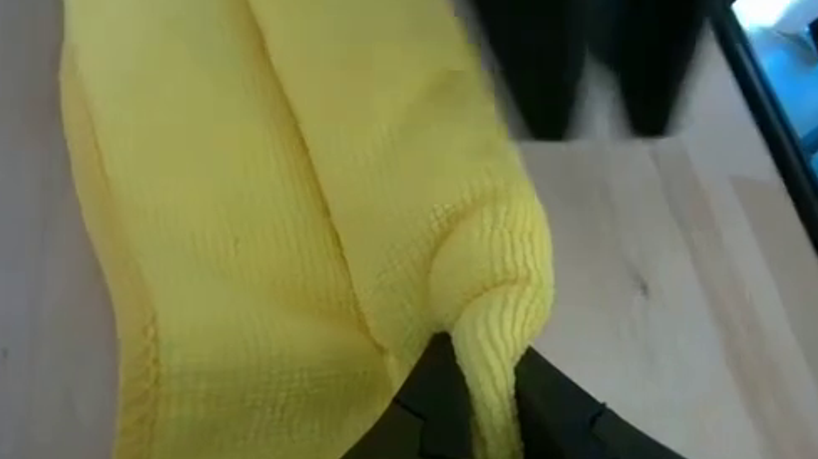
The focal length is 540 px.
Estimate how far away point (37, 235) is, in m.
0.097
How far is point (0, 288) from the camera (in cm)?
9.1
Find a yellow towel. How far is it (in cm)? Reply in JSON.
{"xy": [310, 205], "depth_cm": 12.2}
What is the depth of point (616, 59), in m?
0.089
